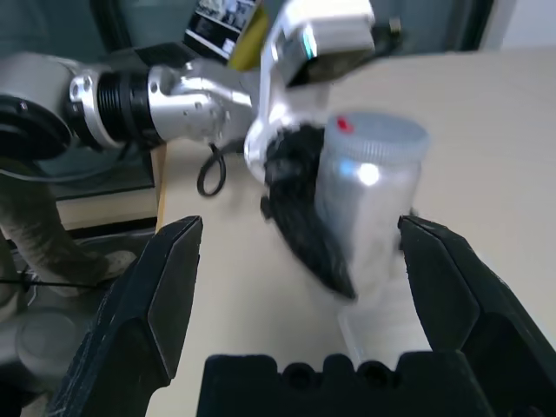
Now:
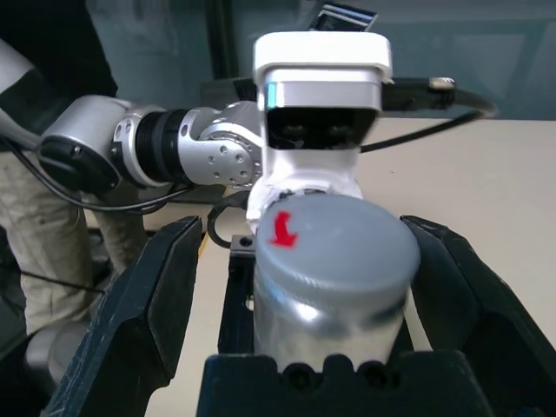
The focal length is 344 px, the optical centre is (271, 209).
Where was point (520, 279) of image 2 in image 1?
[430, 185]
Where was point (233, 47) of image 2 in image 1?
[122, 18]
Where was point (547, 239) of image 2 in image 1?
[441, 154]
